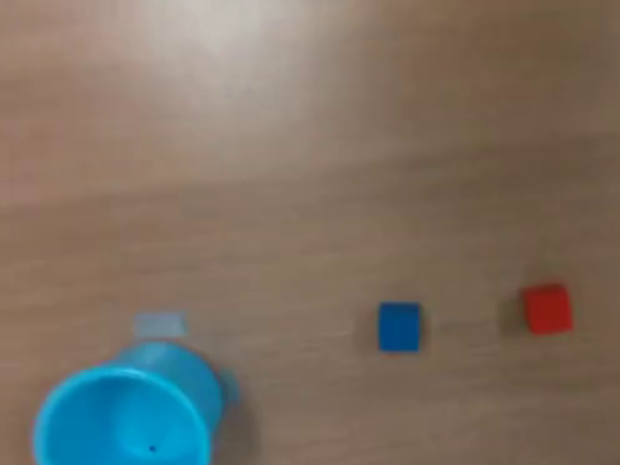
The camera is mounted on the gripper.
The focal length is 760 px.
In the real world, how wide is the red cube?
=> Around 0.027 m.
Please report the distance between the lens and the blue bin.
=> Around 0.513 m.
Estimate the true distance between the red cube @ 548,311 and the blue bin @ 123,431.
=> Around 0.291 m.
